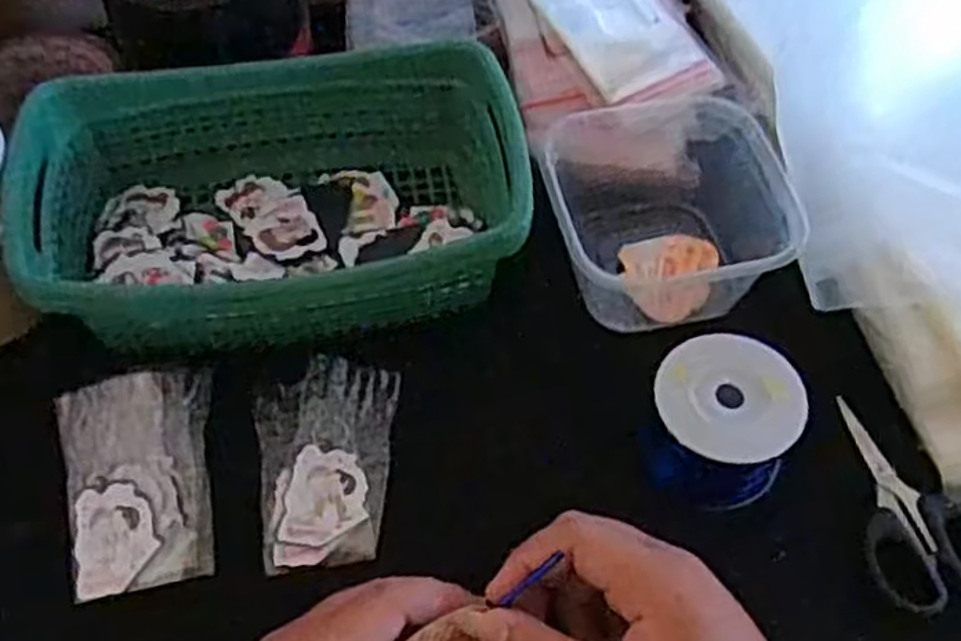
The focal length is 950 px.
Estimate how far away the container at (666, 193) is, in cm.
50.4
